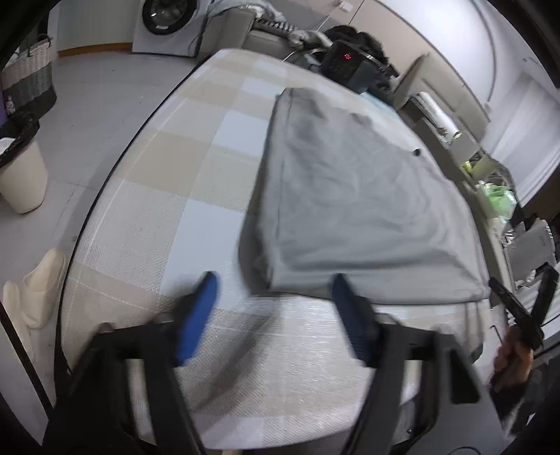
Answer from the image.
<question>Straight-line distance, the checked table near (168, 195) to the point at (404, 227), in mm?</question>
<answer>Roughly 265 mm in a straight line.</answer>
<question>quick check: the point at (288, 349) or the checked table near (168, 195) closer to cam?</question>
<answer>Going with the point at (288, 349).</answer>
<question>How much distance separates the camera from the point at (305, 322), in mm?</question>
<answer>Its depth is about 141 mm.</answer>
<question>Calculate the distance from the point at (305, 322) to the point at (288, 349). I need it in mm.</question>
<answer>~24 mm</answer>
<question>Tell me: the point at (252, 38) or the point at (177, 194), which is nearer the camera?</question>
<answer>Going with the point at (177, 194).</answer>
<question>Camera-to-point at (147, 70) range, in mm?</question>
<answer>Depth: 1161 mm.</answer>
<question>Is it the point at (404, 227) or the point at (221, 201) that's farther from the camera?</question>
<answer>The point at (404, 227) is farther.</answer>
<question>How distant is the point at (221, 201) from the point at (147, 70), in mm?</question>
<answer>It comes to 1795 mm.</answer>
